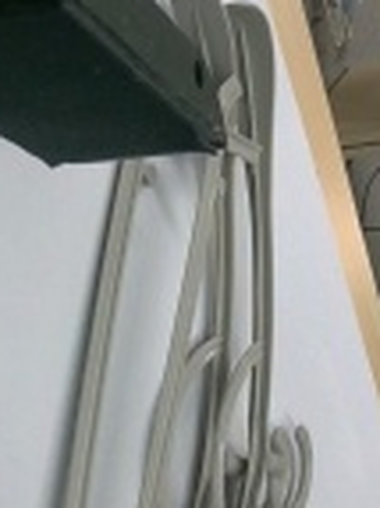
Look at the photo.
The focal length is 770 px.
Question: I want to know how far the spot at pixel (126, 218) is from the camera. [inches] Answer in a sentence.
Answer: The spot at pixel (126, 218) appears at a camera distance of 13.5 inches.

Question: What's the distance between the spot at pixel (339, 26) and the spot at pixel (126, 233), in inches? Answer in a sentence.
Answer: The direct distance between the spot at pixel (339, 26) and the spot at pixel (126, 233) works out to 78.5 inches.

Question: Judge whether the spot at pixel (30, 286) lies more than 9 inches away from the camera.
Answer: Yep

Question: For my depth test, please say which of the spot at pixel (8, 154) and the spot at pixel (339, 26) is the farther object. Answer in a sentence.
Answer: Of the spot at pixel (8, 154) and the spot at pixel (339, 26), the one sitting further away is the spot at pixel (339, 26).

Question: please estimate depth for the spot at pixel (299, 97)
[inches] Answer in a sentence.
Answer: The distance between the lens and the spot at pixel (299, 97) is 21.7 inches.

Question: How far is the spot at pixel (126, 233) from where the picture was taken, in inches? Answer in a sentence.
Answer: Measured from the camera, the spot at pixel (126, 233) is 13.5 inches away.

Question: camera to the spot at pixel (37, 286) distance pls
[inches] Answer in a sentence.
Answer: The z-distance from the camera to the spot at pixel (37, 286) is 11.9 inches.

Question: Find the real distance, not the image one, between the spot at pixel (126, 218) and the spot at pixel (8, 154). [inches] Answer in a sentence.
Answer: From the spot at pixel (126, 218) to the spot at pixel (8, 154) it is 2.5 inches.

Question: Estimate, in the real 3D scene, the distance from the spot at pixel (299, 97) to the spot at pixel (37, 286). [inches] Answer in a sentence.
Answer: The distance of the spot at pixel (299, 97) from the spot at pixel (37, 286) is about 12.0 inches.

